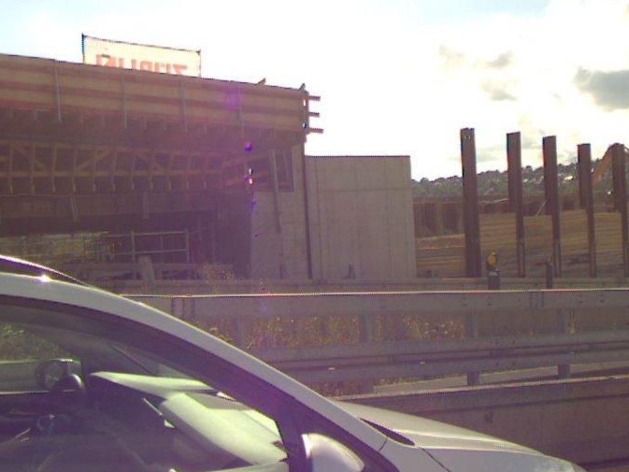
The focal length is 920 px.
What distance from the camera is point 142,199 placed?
26.7 metres

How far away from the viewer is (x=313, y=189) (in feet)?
95.1

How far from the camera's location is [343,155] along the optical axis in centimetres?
2973

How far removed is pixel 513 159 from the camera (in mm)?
33271

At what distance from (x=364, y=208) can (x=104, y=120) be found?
9.39m

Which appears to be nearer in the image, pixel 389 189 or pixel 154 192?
pixel 154 192

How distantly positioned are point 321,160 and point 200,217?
13.8 feet

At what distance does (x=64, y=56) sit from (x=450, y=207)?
68.1ft

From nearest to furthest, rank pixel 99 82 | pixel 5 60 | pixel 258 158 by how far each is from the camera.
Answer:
pixel 5 60 < pixel 99 82 < pixel 258 158

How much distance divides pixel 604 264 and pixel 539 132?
5747mm

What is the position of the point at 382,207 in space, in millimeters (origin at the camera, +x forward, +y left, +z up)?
(30617, -2186, 926)

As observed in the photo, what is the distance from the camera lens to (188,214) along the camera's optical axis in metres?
29.5

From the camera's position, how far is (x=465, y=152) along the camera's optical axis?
32020 mm

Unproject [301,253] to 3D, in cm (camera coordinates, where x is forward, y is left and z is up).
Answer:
(2847, 46, -52)

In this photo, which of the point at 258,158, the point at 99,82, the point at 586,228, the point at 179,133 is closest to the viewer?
the point at 99,82

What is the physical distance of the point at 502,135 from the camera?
33265mm

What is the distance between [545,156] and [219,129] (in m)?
13.5

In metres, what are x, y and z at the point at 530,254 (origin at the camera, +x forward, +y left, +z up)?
(33.70, -7.70, -0.64)

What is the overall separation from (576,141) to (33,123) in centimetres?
2081

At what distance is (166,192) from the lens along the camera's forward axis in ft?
90.0

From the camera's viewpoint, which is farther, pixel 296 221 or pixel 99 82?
pixel 296 221

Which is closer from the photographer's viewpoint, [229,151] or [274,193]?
[274,193]

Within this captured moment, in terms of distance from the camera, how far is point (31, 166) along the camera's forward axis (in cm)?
2497
